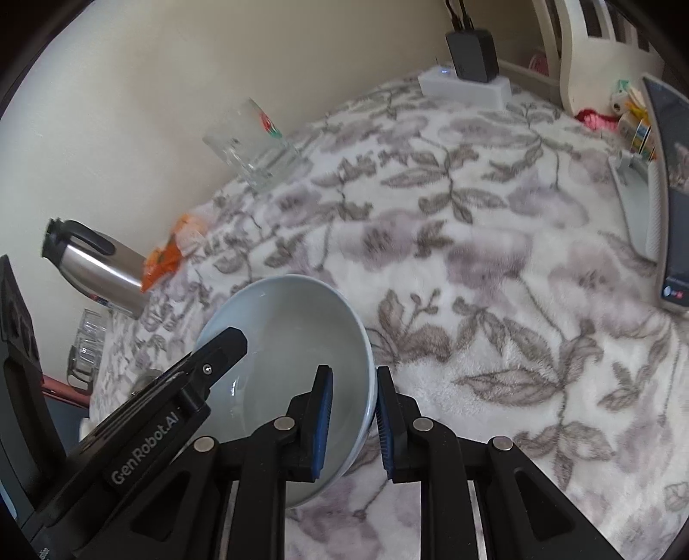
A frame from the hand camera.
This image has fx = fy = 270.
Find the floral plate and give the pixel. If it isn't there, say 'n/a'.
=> n/a
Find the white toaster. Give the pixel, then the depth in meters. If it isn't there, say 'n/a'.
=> n/a
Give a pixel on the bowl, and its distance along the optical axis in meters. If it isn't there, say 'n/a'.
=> x=293, y=345, 0.145 m
